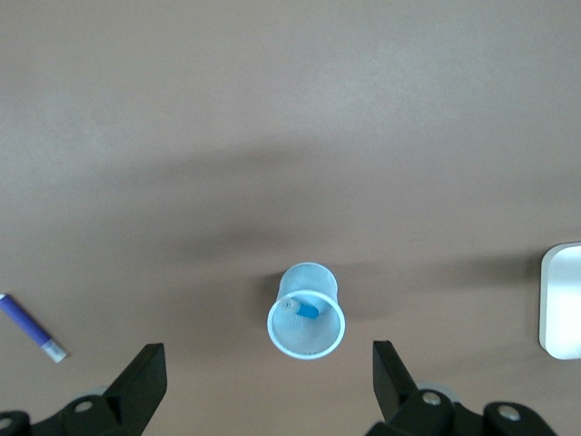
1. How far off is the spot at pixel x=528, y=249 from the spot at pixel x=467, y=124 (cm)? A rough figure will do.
19 cm
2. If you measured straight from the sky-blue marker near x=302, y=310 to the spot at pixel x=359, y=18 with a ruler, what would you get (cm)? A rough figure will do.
38 cm
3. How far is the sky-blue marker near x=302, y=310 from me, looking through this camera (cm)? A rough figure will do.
49 cm
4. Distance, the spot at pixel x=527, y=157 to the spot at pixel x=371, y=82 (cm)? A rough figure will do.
22 cm
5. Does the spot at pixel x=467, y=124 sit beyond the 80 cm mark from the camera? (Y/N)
N
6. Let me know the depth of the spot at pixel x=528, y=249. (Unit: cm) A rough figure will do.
46 cm
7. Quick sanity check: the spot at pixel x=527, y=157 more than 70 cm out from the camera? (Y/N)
N
